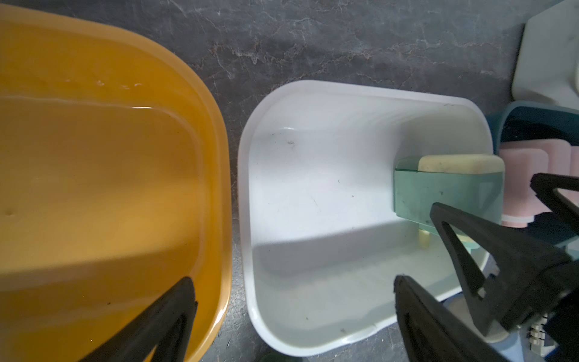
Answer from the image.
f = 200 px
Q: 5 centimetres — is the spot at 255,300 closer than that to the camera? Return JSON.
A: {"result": false}
